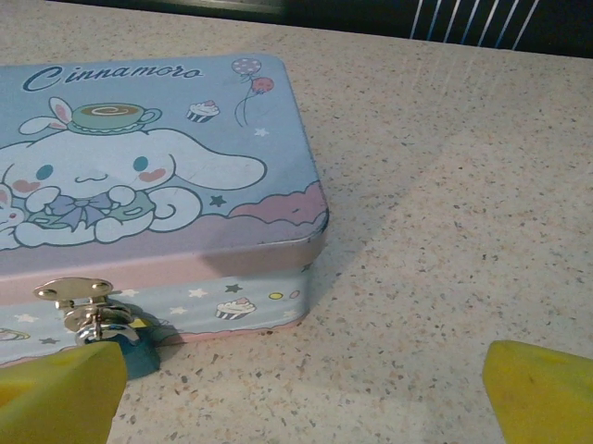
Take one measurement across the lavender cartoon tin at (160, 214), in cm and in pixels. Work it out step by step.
Physical span ~ 14.1 cm
Endpoints: (153, 60), (167, 343)
Apparent span = sqrt((167 - 153)**2 + (343 - 60)**2) = 283 px
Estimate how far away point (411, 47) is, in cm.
37.5
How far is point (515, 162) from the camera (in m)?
0.266
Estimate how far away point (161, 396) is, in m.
0.157
